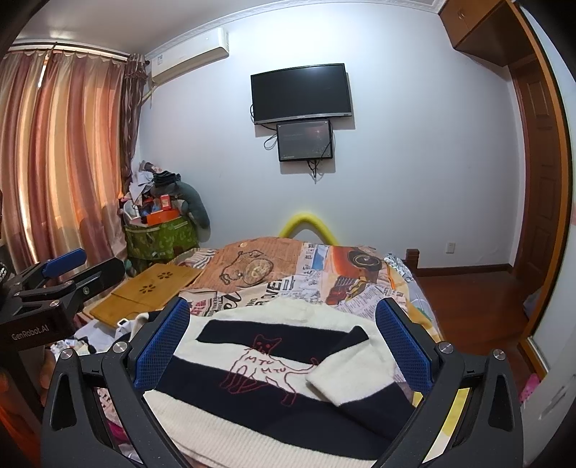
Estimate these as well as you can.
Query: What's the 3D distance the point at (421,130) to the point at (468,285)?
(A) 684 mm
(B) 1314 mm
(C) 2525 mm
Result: B
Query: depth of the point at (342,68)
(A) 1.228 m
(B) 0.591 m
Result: A
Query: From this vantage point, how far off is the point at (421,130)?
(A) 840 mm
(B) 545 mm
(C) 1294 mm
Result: C
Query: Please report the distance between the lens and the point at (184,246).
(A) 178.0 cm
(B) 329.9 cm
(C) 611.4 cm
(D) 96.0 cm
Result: A
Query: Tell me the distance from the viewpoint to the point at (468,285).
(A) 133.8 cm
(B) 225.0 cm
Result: A
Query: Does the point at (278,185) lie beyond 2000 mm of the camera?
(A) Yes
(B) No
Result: B
